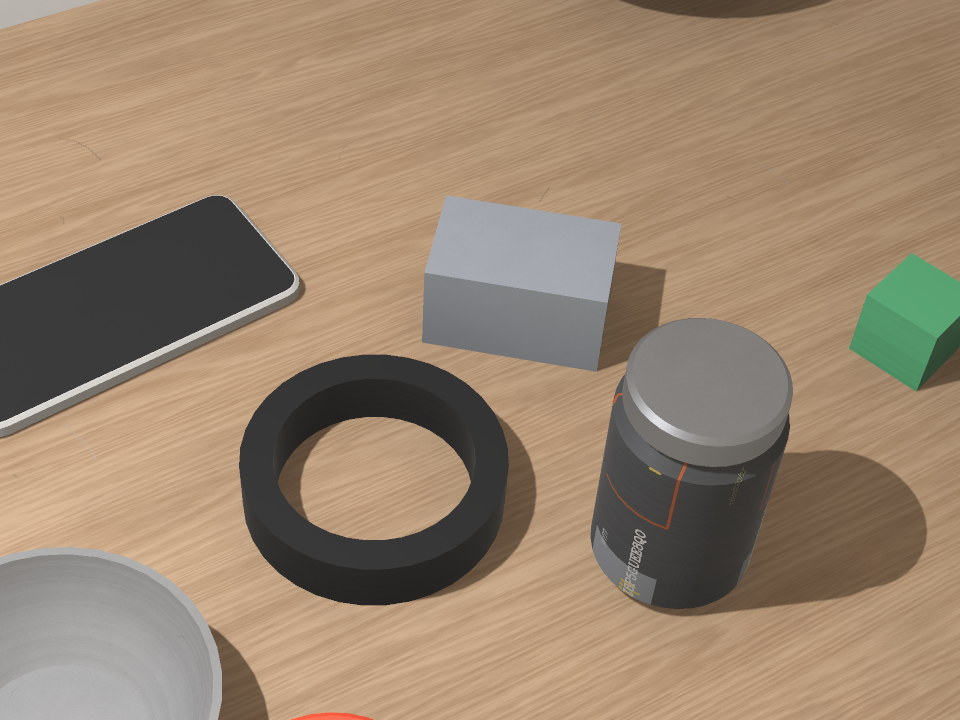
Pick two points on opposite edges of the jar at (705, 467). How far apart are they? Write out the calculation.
Real size ≈ 5.8 cm
Opposite edges: (606, 442), (773, 484)
Apparent size = √((773 - 606)² + (484 - 442)²) = 172 px
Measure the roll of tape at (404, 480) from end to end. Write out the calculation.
Real size ≈ 9.9 cm
Opposite edges: (240, 480), (506, 480)
Apparent size = 506 - 240 = 266 px
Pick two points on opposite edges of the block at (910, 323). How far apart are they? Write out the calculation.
Real size ≈ 4.7 cm
Opposite edges: (882, 368), (943, 272)
Apparent size = √((943 - 882)² + (368 - 272)²) = 114 px
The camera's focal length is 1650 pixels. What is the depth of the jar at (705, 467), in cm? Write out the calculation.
Distance = focal length × real size / apparent size = 1650 × 5.8 / 172 = 55.6 cm
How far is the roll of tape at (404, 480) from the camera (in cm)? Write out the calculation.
Distance = focal length × real size / apparent size = 1650 × 9.9 / 266 = 61.4 cm
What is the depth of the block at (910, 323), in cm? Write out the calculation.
Distance = focal length × real size / apparent size = 1650 × 4.7 / 114 = 68.0 cm
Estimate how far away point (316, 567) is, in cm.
59.1
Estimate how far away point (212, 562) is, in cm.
61.3
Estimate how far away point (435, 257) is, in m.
0.662
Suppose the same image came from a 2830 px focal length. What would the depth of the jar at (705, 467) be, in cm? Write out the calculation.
Distance = focal length × real size / apparent size = 2830 × 5.8 / 172 = 95.4 cm
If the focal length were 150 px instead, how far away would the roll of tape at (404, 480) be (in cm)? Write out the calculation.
Distance = focal length × real size / apparent size = 150 × 9.9 / 266 = 5.6 cm
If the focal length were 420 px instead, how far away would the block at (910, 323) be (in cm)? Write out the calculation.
Distance = focal length × real size / apparent size = 420 × 4.7 / 114 = 17.3 cm
